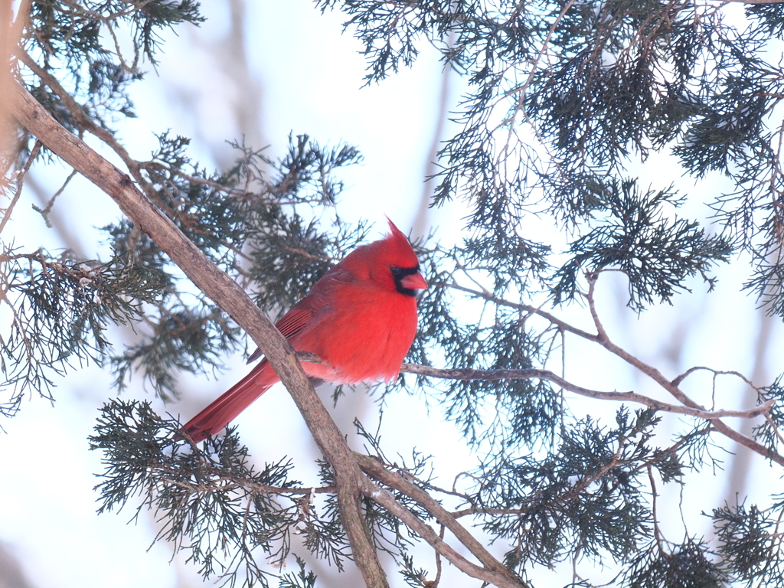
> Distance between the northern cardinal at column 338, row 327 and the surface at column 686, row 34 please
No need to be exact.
Roughly 30 cm.
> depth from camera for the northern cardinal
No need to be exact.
Roughly 74 cm.
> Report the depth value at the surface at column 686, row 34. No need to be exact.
Roughly 64 cm.
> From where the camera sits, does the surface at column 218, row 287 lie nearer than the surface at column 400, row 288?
Yes.
